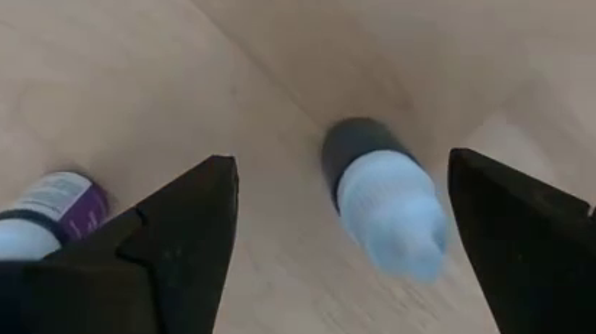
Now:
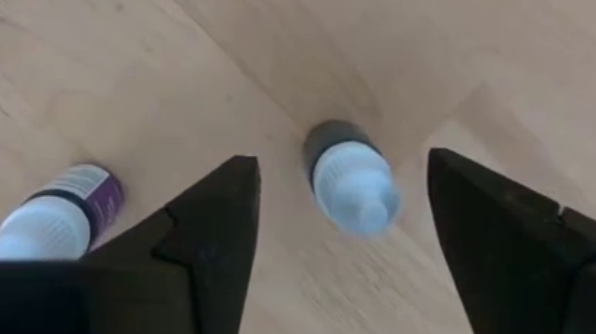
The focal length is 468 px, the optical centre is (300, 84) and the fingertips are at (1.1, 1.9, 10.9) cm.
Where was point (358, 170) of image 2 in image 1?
[401, 194]
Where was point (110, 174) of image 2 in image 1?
[92, 183]
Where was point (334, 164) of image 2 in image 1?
[368, 181]
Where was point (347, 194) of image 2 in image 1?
[390, 226]
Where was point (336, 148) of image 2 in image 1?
[367, 158]
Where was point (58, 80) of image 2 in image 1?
[25, 71]
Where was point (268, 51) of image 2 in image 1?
[278, 35]
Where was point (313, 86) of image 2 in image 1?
[332, 76]
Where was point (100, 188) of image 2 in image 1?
[78, 203]
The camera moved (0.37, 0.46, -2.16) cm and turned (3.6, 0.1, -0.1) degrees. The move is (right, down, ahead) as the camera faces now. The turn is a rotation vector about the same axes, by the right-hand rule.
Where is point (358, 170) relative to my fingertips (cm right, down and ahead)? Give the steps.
Match in image 1: (401, 194)
Lens distortion: small
Corrected for the turn = (401, 194) rotated by (-3.6, -0.1, 0.1) degrees = (402, 226)
Parallax in y = 226 - 170 = 56 px
Pixels from centre = 226 - 84 = 142 px
Depth = (focal length * move down - pixels from centre * move ahead) / parallax = (468 * 0.46 - 142 * (-2.16)) / 56 = (215.28 - (-306.72)) / 56 = 522 / 56 = 9.3 cm
Right of the camera = (x - centre x) * depth / focal length = (358 - 300) * 9.3 / 468 = 1.2 cm
Down from the camera = (y - centre y) * depth / focal length = (170 - 84) * 9.3 / 468 = 1.7 cm
From the fingertips = (right, down, depth) - fingertips = (1.2, 1.7, 9.3) - (1.1, 1.9, 10.9) = (0.1, -0.2, -1.6) cm
Would closing now pinch that exact spot? yes
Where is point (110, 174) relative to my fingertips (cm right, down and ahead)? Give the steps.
Match in image 1: (92, 183)
Lens distortion: small
Corrected for the turn = (92, 183) rotated by (-3.6, -0.1, 0.1) degrees = (88, 214)
Parallax in y = 214 - 174 = 40 px
Pixels from centre = 214 - 84 = 130 px
Depth = (focal length * move down - pixels from centre * move ahead) / parallax = (468 * 0.46 - 130 * (-2.16)) / 40 = (215.28 - (-280.8)) / 40 = 496.08 / 40 = 12.4 cm
Right of the camera = (x - centre x) * depth / focal length = (110 - 300) * 12.4 / 468 = -5.0 cm
Down from the camera = (y - centre y) * depth / focal length = (174 - 84) * 12.4 / 468 = 2.4 cm
From the fingertips = (right, down, depth) - fingertips = (-5.0, 2.4, 12.4) - (1.1, 1.9, 10.9) = (-6.1, 0.5, 1.5) cm
Would closing now pinch that exact spot? no
